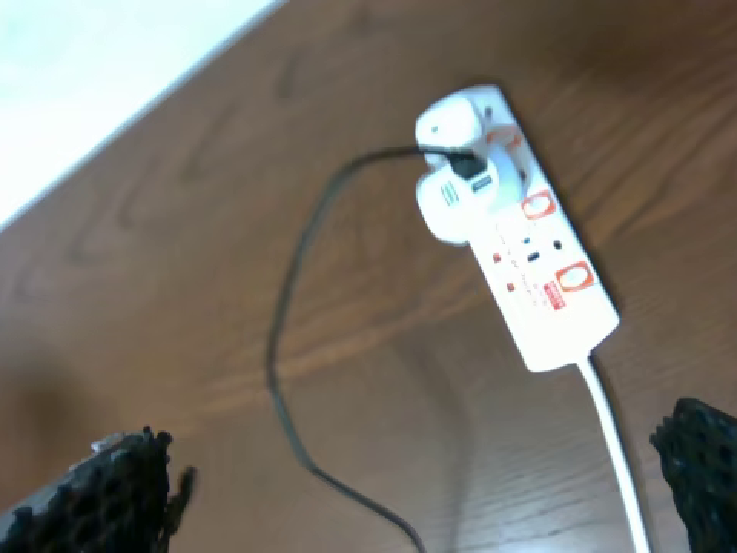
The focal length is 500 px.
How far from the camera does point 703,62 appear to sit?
31.1cm

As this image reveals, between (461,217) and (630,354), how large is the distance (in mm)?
143

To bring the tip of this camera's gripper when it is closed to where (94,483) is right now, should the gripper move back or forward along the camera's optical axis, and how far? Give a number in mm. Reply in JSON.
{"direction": "back", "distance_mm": 18}

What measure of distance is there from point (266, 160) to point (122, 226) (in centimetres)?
20.4

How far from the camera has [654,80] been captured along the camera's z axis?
32.4 centimetres

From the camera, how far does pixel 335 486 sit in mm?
408

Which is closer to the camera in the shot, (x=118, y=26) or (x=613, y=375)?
(x=613, y=375)

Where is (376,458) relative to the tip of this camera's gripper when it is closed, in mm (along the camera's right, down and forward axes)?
(2, 109, 298)

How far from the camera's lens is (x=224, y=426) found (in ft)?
1.538

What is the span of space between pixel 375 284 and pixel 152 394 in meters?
0.273

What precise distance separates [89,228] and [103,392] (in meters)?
0.189

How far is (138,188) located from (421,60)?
1.113 ft

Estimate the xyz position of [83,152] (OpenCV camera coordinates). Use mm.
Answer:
(-338, -147, 607)

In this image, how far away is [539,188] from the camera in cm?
33.2

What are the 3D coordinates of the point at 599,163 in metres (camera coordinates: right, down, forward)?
(0.161, -0.078, 0.336)

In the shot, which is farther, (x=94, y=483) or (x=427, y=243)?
(x=427, y=243)

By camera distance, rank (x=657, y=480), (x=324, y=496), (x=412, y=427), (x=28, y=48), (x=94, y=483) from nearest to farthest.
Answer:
1. (x=94, y=483)
2. (x=657, y=480)
3. (x=412, y=427)
4. (x=324, y=496)
5. (x=28, y=48)

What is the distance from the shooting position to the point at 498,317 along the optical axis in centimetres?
35.9

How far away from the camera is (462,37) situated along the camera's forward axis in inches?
15.50

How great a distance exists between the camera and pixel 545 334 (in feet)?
1.035

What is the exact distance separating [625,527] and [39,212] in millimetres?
707

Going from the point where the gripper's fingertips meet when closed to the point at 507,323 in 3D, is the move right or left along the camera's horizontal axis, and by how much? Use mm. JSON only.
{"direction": "right", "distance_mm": 89}

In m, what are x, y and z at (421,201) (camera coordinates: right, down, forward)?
(0.036, -0.050, 0.334)

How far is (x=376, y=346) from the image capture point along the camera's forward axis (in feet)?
1.322

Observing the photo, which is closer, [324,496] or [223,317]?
[324,496]

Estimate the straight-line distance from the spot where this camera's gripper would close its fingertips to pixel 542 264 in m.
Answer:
0.255

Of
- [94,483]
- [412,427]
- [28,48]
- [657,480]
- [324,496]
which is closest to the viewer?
[94,483]
